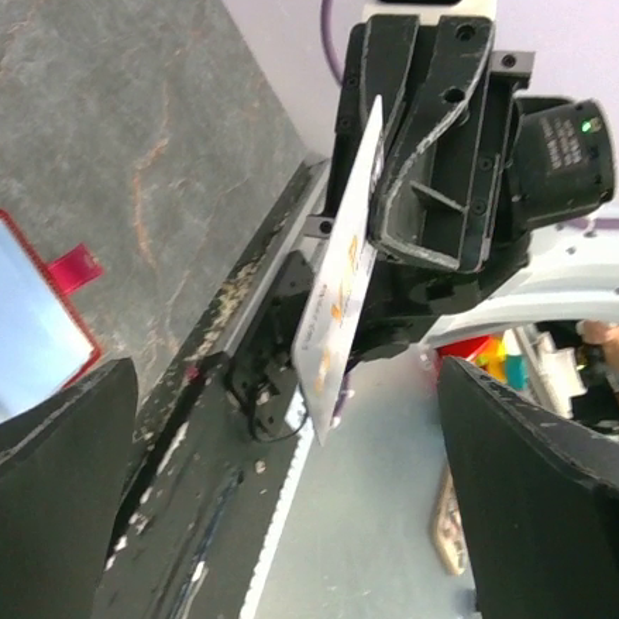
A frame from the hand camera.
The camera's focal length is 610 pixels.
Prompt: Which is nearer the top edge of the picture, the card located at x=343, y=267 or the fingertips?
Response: the card located at x=343, y=267

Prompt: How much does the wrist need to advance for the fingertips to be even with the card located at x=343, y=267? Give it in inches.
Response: 1.3

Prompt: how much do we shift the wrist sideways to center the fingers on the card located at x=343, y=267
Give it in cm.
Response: right: 1.5

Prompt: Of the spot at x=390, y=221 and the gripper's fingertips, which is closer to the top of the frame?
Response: the spot at x=390, y=221

